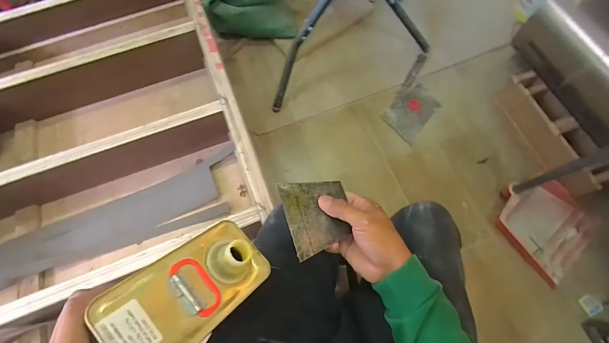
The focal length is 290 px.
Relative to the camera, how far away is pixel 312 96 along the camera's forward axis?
3.631 feet

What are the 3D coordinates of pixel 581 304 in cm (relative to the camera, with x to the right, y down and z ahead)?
(78.4, 37.6, 82.0)

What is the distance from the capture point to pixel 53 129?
0.851 meters

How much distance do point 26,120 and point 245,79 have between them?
2.294ft

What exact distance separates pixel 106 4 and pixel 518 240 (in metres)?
1.440

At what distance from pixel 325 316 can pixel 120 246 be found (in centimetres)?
60.2

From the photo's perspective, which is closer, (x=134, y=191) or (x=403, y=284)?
(x=403, y=284)

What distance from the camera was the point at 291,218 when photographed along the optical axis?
37.3 centimetres

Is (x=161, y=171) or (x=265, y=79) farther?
(x=265, y=79)

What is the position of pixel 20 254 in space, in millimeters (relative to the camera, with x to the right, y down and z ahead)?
(-719, 211, 734)

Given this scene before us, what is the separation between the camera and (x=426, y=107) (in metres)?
1.051

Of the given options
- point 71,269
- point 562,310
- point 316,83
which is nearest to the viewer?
point 71,269

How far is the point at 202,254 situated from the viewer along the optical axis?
0.322 meters

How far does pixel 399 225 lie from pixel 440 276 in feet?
0.295

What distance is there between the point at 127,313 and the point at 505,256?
987 mm

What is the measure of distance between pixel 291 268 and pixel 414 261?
194 millimetres

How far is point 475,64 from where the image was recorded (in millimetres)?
1077

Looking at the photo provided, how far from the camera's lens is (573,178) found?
2.701 ft

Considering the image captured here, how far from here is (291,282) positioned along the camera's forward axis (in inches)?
18.10

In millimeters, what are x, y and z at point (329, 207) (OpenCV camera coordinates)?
(32, 48, 385)

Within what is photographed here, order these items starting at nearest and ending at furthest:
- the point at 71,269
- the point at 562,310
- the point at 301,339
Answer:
the point at 301,339 < the point at 71,269 < the point at 562,310

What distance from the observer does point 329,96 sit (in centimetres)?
110.0

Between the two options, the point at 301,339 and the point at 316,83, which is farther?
the point at 316,83
